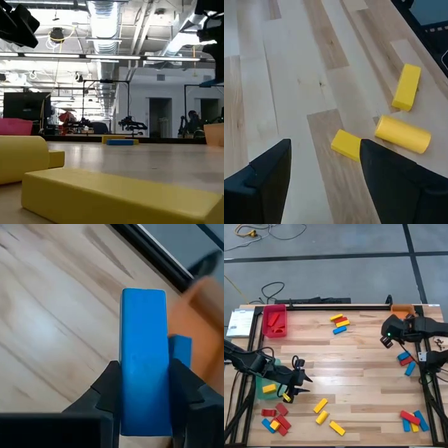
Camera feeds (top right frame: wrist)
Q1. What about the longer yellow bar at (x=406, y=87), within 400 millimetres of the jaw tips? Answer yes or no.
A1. yes

